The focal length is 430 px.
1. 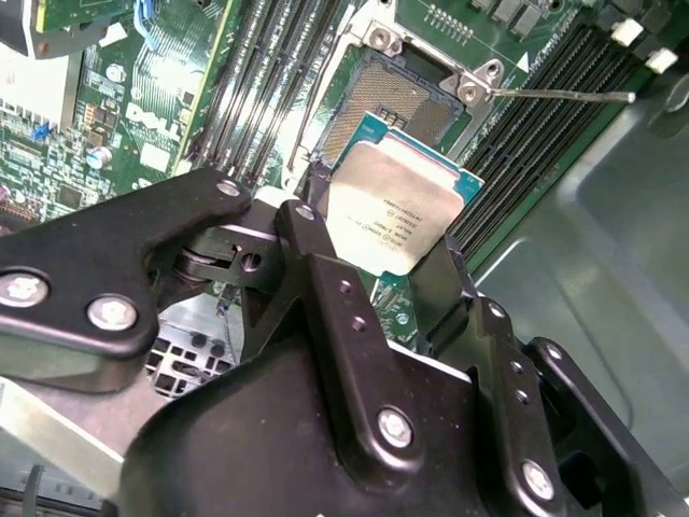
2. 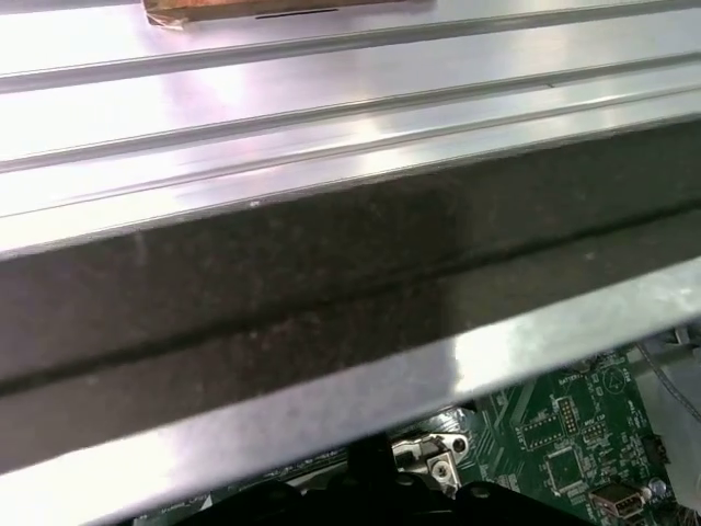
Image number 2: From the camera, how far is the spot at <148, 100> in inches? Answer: approx. 8.0 inches
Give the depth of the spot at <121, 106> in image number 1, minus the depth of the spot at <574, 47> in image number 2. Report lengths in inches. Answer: -2.3 inches
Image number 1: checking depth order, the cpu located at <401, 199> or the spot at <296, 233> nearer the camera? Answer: the spot at <296, 233>
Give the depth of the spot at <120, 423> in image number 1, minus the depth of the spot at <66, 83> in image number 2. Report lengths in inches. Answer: -5.4 inches
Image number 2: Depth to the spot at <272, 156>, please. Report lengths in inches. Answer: approx. 8.4 inches
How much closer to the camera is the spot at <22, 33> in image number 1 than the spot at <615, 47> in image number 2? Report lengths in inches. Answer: 5.6 inches
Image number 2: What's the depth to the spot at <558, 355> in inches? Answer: approx. 1.4 inches
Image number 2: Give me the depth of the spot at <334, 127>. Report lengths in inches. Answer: approx. 8.7 inches
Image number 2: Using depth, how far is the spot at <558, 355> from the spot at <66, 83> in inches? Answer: approx. 9.4 inches
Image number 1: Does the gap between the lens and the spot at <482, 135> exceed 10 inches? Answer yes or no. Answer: no
